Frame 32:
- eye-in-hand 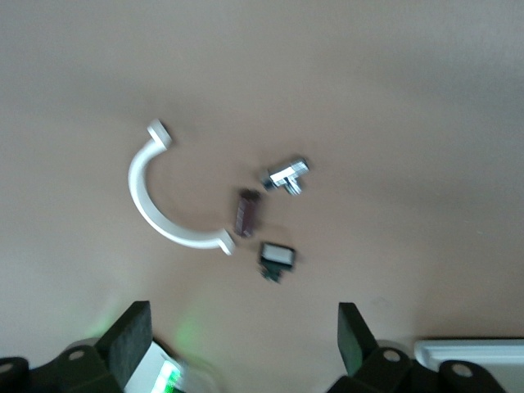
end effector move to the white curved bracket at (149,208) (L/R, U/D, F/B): 0.152 m left; 0.026 m up; 0.284 m forward
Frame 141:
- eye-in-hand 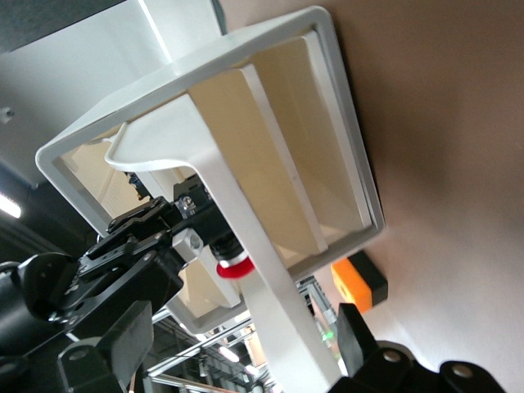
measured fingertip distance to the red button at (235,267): 0.132 m
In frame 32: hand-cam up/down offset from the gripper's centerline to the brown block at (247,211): 0.025 m up
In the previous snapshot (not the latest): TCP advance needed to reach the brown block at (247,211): 0.252 m
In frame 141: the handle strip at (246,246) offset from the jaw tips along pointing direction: 0.040 m
